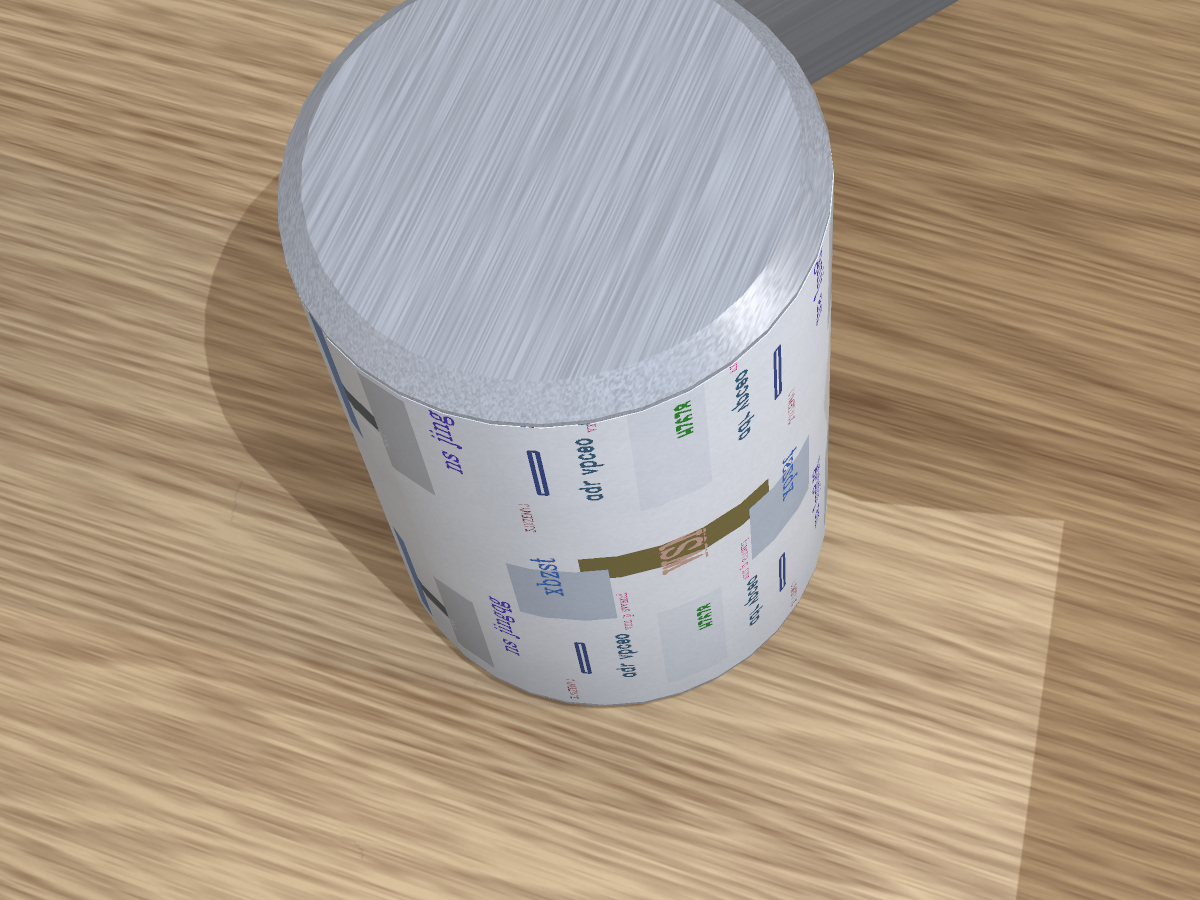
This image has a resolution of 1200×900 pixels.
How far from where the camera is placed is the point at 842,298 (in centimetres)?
40.6

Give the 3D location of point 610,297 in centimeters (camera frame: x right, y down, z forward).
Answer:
(0.1, -1.9, 28.2)

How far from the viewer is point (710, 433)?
0.294 meters

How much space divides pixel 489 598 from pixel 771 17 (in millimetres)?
128

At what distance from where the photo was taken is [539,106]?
0.296 metres

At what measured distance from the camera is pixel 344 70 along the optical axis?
11.86 inches

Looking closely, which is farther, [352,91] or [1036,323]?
[1036,323]

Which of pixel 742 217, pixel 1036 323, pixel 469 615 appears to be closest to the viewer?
pixel 742 217

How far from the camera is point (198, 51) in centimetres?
44.3

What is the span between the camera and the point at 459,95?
0.977 ft

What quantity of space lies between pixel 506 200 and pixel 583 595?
67 millimetres

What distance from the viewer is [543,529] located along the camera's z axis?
1.009 ft

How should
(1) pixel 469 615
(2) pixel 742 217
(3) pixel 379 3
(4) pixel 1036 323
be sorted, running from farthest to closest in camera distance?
(3) pixel 379 3
(4) pixel 1036 323
(1) pixel 469 615
(2) pixel 742 217

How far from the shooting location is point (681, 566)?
325 mm

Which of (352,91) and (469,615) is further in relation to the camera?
(469,615)

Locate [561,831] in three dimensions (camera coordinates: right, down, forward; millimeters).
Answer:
(-6, 62, 365)

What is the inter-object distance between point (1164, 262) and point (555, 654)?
0.138 m

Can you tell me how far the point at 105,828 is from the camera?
372mm

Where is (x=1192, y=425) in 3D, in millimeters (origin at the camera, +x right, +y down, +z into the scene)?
(103, -4, 388)

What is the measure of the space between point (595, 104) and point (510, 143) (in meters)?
0.013

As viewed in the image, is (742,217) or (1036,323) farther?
(1036,323)

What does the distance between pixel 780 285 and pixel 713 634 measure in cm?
8.6
